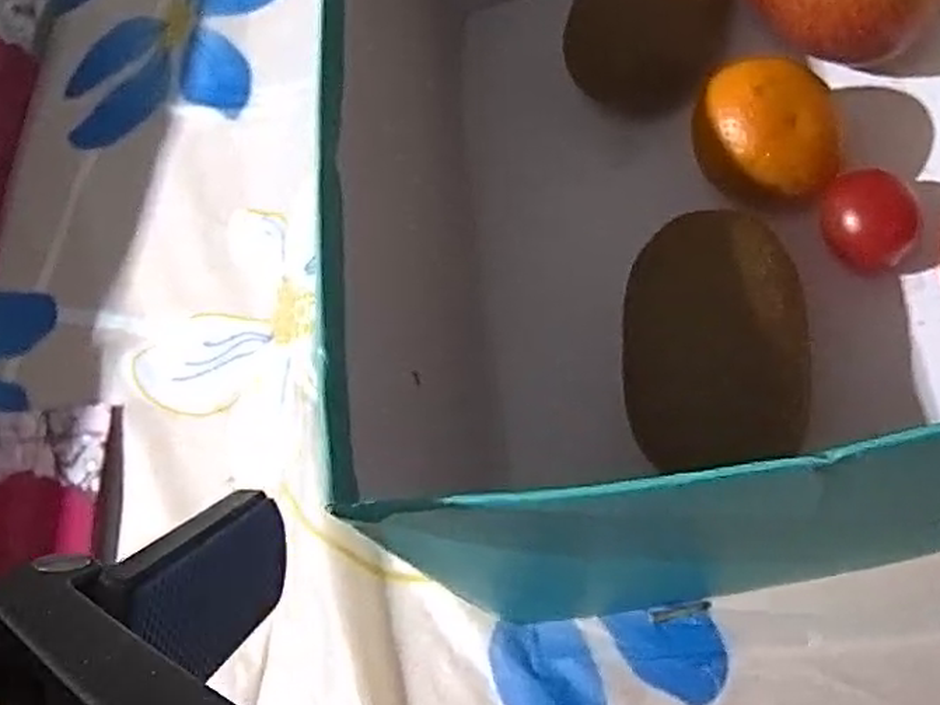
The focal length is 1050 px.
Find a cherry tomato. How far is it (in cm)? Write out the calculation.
Pixel: (873, 222)
Endpoints: (832, 182), (905, 255)
Span in pixels = √((905 - 832)² + (255 - 182)²) = 103 px
Actual span ≈ 2.7 cm
Depth = focal length · actual span / span in pixels = 1050 · 2.7 / 103 = 27.5 cm
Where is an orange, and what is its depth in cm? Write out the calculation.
Pixel: (764, 126)
Endpoints: (692, 131), (839, 131)
Span in pixels = 839 - 692 = 147 px
Actual span ≈ 3.9 cm
Depth = focal length · actual span / span in pixels = 1050 · 3.9 / 147 = 27.9 cm
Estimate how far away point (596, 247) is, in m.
0.298
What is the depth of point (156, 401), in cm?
29.8
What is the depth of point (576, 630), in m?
0.248
